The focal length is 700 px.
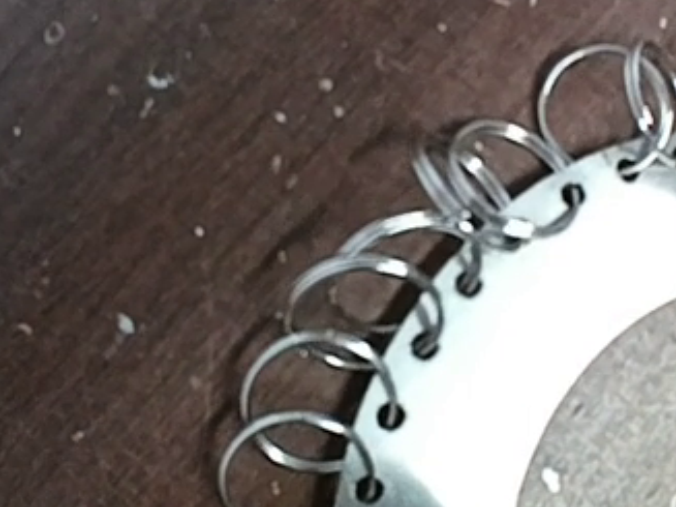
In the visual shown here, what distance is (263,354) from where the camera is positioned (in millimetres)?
104

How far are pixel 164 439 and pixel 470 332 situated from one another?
0.162ft

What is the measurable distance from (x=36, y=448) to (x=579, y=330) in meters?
0.09

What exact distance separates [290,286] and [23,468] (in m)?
0.05

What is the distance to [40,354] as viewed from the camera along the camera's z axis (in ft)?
0.33

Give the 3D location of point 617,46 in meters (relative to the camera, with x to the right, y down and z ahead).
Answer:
(0.051, -0.038, 0.116)

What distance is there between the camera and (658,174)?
0.363 feet

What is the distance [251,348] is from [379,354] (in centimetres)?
1.9

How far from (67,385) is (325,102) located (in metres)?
0.06

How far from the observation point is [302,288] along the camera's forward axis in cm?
10.6

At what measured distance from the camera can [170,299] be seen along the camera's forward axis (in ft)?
0.34

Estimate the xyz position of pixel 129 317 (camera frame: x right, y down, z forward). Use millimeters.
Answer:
(-32, 10, 104)

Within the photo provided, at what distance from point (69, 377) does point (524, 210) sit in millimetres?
76

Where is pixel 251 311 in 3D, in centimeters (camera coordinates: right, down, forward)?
(-1.3, 0.9, 10.5)

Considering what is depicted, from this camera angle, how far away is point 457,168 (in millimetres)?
110

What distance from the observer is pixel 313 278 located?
10.6cm

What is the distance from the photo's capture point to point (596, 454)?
0.10 m

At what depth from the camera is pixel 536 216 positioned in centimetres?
10.8
